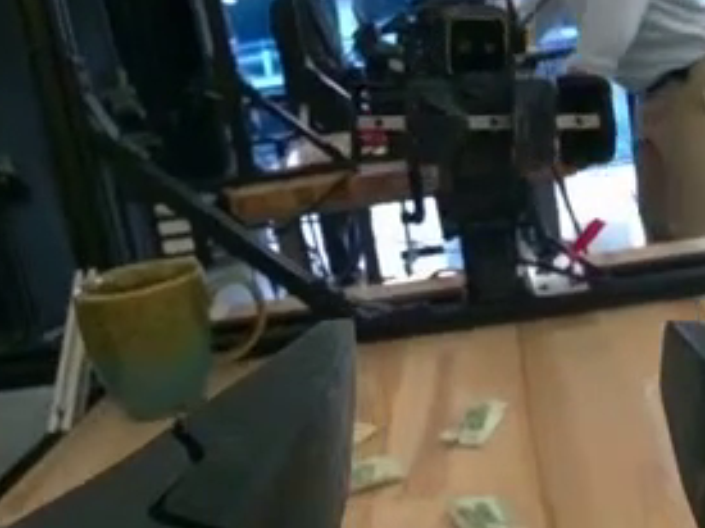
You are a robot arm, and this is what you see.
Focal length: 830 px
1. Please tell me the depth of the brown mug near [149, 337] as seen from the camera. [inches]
~26.5 in
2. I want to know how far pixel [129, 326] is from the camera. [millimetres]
~669 mm
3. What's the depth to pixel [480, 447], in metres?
~0.548 m
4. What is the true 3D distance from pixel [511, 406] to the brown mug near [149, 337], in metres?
~0.284 m
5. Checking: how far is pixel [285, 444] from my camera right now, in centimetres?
~7.5 cm
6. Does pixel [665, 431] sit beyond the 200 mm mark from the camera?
yes
